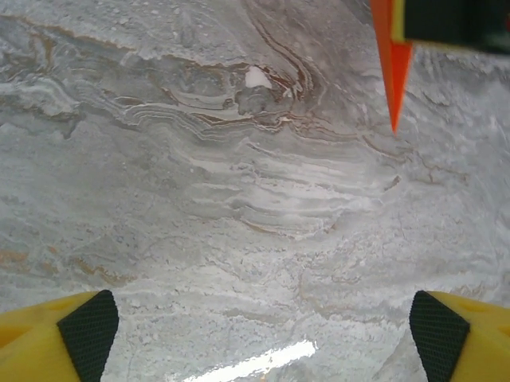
> Is my end effector aligned on the small white fleck inside 3.8 centimetres? Return a boolean.
false
> Camera-to-small white fleck range?
about 23.7 centimetres
